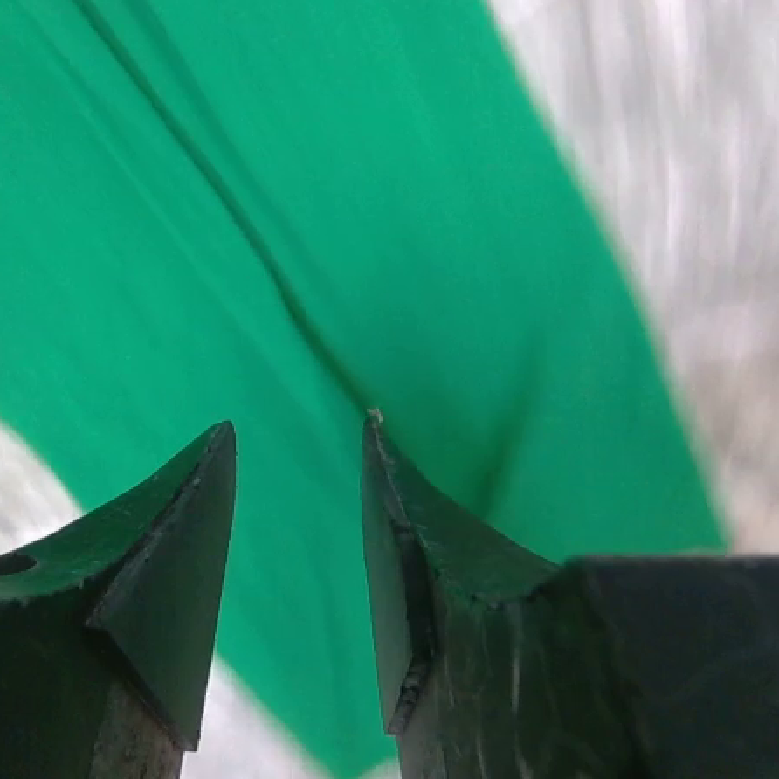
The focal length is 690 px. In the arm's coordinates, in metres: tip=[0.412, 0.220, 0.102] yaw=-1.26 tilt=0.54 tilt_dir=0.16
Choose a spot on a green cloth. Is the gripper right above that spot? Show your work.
Green cloth: at (172, 189)
Where the gripper would land: (284, 327)
Offset right in the image ≈ -0.034 m
Offset up in the image ≈ 0.045 m
Image right, in the arm's axes = (cos(yaw), sin(yaw)) = (cos(-1.26), sin(-1.26)) = (0.306, -0.952)
Image up, in the arm's axes = (-sin(yaw), cos(yaw)) = (0.952, 0.306)
Move = offset right × image right + offset up × image up = -0.034 × (0.306, -0.952) + 0.045 × (0.952, 0.306) = (0.032, 0.046) m
Goal = tip + move = (0.412, 0.220) + (0.032, 0.046) = (0.444, 0.266) m
Distance to move = √(0.032² + 0.046²) = 0.056 m
Lined up (within 0.02 m)? 0.056 ≥ 0.02, so no
